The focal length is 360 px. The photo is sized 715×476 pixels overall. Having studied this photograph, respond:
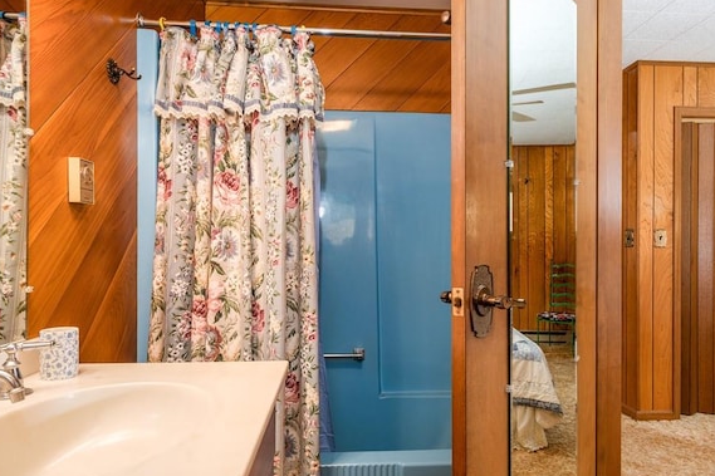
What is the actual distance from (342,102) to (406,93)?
13.9 inches

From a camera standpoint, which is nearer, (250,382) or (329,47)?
(250,382)

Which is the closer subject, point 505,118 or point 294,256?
point 505,118

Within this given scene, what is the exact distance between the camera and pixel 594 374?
3.49ft

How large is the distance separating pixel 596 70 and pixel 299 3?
1.50 m

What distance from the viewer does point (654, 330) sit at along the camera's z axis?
93.4 inches

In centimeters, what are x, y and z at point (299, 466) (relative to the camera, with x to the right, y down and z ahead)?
(-22, 88, 136)

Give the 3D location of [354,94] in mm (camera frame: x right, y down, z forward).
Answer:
(-11, -761, 1943)

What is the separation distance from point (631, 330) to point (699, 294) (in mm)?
606

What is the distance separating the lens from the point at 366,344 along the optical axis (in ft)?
6.17

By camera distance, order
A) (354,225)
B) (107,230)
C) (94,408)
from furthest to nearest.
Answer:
(354,225) → (107,230) → (94,408)

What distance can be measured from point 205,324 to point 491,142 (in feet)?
3.71

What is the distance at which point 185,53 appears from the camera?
1399 millimetres

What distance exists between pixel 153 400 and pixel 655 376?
9.82 ft

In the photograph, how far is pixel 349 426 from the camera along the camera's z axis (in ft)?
6.01

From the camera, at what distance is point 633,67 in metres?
2.47

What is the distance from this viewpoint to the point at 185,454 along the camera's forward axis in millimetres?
568

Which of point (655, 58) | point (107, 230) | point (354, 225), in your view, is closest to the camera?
point (107, 230)

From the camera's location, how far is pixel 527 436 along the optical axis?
0.90m

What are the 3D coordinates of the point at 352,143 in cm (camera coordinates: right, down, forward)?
(-2, -49, 192)

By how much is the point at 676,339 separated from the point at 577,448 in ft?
6.71

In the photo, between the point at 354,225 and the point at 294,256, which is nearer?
the point at 294,256

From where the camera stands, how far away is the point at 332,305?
189 cm
